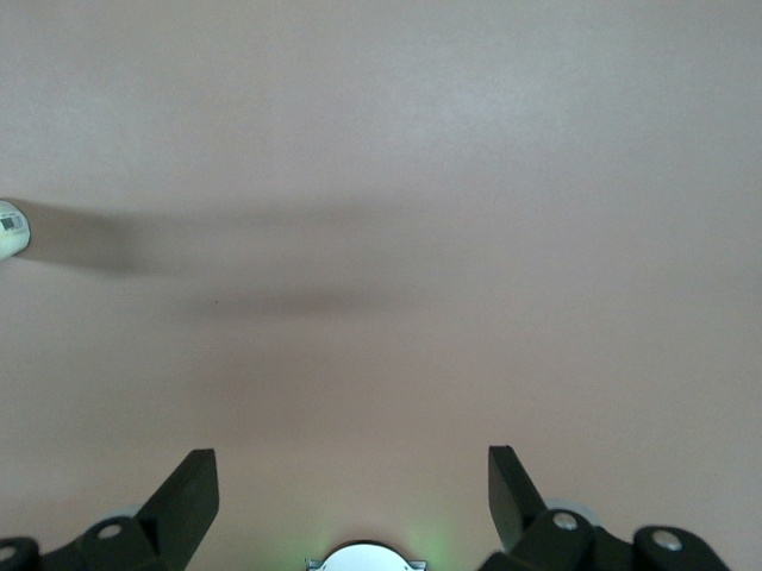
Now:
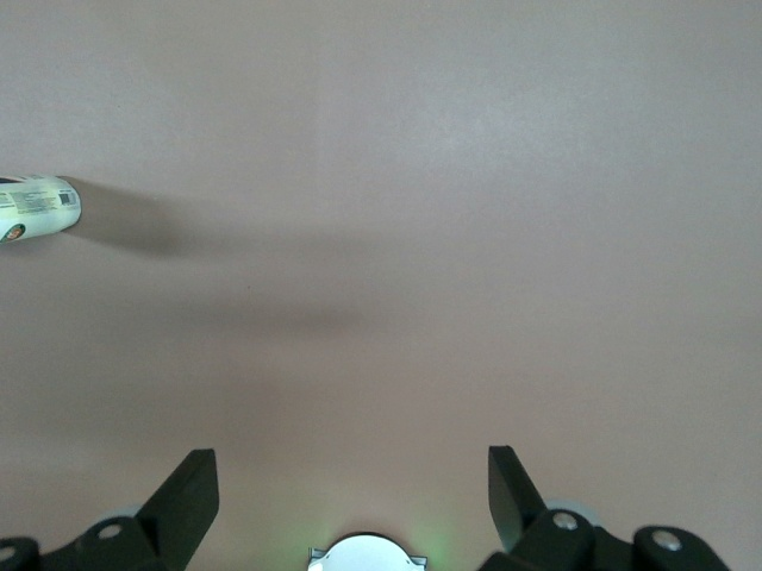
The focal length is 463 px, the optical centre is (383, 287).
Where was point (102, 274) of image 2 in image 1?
[62, 297]
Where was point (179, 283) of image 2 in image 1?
[143, 302]
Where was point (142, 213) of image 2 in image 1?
[95, 231]
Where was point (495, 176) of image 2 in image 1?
[469, 165]
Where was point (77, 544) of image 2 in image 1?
on the gripper
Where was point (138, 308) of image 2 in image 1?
[104, 330]
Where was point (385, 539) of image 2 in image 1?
[383, 547]
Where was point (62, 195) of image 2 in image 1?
[4, 220]
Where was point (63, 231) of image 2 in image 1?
[14, 256]
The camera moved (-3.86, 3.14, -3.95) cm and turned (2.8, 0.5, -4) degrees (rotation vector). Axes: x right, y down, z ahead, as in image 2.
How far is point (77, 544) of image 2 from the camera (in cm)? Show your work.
In image 1: it moves with the camera, so can't triangulate
Depth by eye: about 9.8 cm
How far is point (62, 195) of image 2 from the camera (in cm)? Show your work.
In image 1: (4, 220)
Lens distortion: small
Without the rotation = (4, 220) rotated by (-2.8, -0.5, 4) degrees = (5, 216)
Disparity in x = 5 - 62 = -57 px
Pixels from centre = 5 - 383 = -378 px
Depth = (focal length * move right - pixels from centre * move ahead) / disparity = (463 * (-3.86) - (-378) * (-3.95)) / (-57) = (-1787.18 - 1493.1) / (-57) = -3280.28 / (-57) = 57.5 cm
